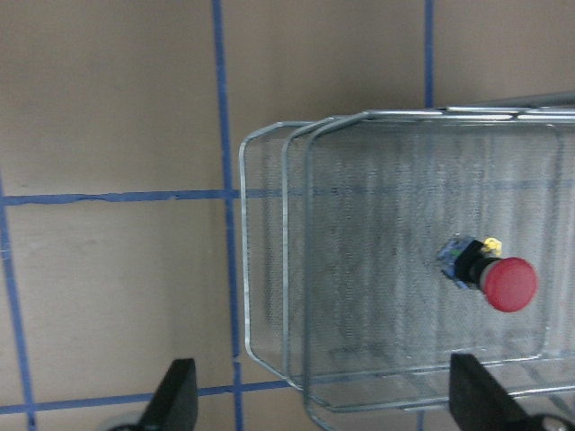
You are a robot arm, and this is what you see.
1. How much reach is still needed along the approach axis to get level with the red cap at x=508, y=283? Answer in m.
0.125 m.
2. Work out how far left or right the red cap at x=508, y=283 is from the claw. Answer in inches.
Right by 5.4 in.
